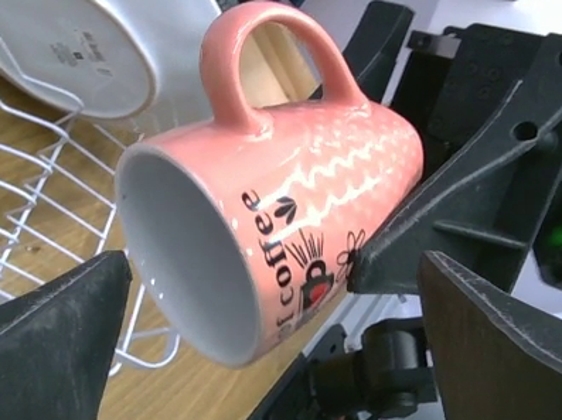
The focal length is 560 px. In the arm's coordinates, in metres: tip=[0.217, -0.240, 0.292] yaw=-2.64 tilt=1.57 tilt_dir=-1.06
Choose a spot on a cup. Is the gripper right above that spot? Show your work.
Cup: pixel (249, 207)
Spot straight below the gripper: (271, 266)
Error right in the picture ≈ -0.021 m
Error up in the picture ≈ 0.001 m
Picture right, in the arm's axes = (cos(yaw), sin(yaw)) = (cos(-2.64), sin(-2.64)) = (-0.877, -0.481)
Picture up, in the arm's axes = (-sin(yaw), cos(yaw)) = (0.481, -0.877)
Move = error right × picture right + error up × picture up = -0.021 × (-0.877, -0.481) + 0.001 × (0.481, -0.877) = (0.019, 0.009) m
Target = tip + move = (0.217, -0.240) + (0.019, 0.009) = (0.236, -0.231) m
Length of the move = √(0.019² + 0.009²) = 0.021 m
Lined up (within 0.02 m)? 0.021 ≥ 0.02, so no
